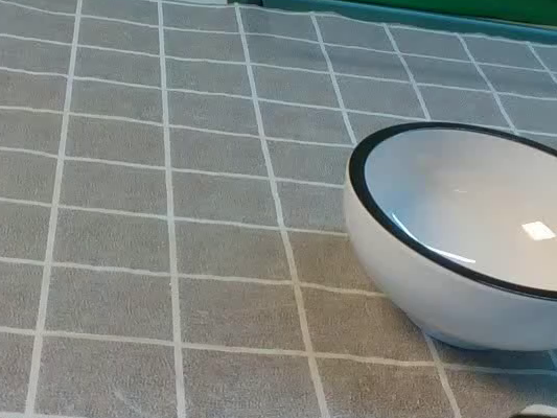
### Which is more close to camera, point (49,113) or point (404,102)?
point (49,113)

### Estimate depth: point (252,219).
0.409 m

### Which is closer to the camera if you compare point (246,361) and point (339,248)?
point (246,361)

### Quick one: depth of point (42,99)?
0.460 m

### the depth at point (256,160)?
0.451 m

